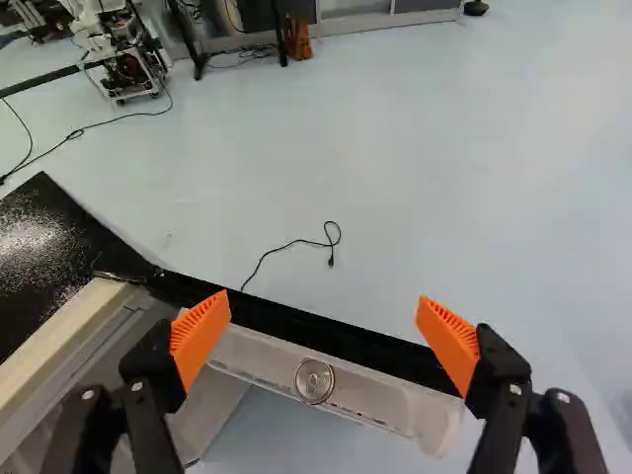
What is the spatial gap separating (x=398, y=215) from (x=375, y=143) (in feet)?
2.122

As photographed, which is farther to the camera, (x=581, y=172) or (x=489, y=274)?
(x=581, y=172)

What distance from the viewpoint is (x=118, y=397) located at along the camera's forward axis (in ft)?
0.334

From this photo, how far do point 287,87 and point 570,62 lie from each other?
2696 millimetres

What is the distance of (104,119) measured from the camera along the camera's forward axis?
207.8cm

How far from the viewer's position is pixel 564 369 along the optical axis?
0.941m

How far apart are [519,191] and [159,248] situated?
2.141 meters

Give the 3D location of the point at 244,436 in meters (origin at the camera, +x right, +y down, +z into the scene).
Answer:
(-0.294, 0.674, 0.840)

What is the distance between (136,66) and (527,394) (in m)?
3.195

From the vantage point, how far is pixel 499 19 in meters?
2.731

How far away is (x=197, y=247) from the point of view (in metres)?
1.336

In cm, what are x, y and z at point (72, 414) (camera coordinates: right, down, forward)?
(-10.1, 6.5, 8.9)

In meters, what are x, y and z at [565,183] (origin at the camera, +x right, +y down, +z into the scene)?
(1.452, -0.401, 1.405)

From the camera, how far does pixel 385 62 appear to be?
2.296 metres

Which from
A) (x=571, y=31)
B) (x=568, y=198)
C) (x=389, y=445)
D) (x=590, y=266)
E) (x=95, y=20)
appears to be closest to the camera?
(x=389, y=445)

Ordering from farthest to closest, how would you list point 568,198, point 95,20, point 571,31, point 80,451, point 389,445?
point 571,31 > point 95,20 > point 568,198 > point 389,445 > point 80,451

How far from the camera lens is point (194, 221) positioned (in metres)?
1.431

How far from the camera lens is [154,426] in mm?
87

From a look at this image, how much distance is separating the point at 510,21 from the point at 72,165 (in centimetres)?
475.7

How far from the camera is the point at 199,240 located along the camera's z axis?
1.359 meters

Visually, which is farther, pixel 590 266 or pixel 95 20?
pixel 95 20

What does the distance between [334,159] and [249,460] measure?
1.607 meters

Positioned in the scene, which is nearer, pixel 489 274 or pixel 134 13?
pixel 489 274
